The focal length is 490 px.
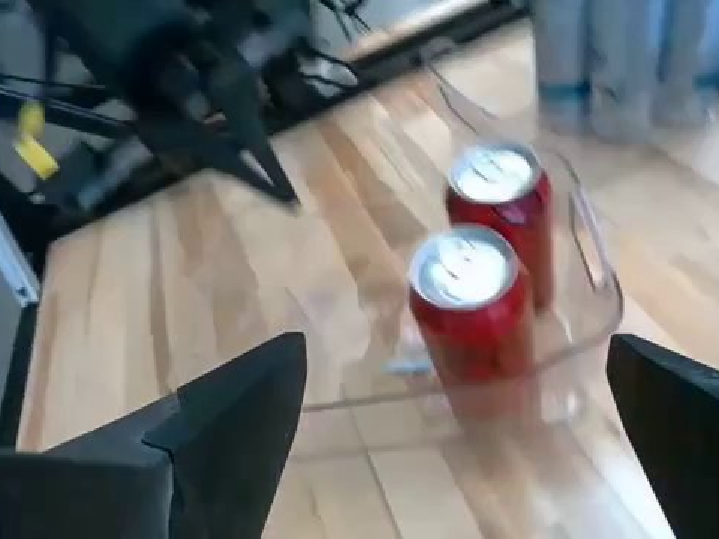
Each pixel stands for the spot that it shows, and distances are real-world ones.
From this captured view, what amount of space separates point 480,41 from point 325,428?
0.575 meters

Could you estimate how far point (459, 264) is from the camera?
0.247 metres

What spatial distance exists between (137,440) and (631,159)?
0.477m

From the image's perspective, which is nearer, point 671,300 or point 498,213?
point 498,213

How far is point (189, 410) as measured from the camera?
0.232 feet

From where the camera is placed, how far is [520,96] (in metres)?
0.553

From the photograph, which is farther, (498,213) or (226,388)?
(498,213)

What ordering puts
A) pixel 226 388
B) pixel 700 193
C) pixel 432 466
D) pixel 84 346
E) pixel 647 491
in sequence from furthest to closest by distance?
pixel 84 346
pixel 700 193
pixel 432 466
pixel 647 491
pixel 226 388

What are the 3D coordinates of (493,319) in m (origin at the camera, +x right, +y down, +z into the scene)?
(0.067, 0.025, 0.236)

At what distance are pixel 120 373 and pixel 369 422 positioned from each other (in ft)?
0.834

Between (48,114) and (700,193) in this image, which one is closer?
(700,193)

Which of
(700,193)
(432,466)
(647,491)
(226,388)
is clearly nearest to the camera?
(226,388)

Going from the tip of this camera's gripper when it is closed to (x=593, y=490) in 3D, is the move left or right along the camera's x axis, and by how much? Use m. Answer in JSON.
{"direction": "right", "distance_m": 0.114}

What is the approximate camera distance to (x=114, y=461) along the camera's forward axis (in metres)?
0.055

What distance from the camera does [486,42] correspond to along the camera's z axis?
0.662 m

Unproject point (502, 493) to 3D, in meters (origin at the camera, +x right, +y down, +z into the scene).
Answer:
(0.087, 0.135, 0.283)

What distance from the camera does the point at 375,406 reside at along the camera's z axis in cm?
35.1

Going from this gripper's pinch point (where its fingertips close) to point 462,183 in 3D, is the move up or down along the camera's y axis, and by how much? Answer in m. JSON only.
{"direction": "up", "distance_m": 0.071}

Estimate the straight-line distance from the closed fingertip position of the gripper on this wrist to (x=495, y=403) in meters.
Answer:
0.237

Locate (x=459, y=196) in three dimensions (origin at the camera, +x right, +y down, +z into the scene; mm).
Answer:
(59, -43, 282)

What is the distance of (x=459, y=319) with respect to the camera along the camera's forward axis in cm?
23.7

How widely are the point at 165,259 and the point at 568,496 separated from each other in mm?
469

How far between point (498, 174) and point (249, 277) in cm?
29.1

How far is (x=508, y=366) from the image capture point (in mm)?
274

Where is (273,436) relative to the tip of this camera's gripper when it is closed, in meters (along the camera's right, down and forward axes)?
(-0.038, 0.011, -0.018)

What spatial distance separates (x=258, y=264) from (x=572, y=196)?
1.022 ft

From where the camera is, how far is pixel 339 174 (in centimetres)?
56.2
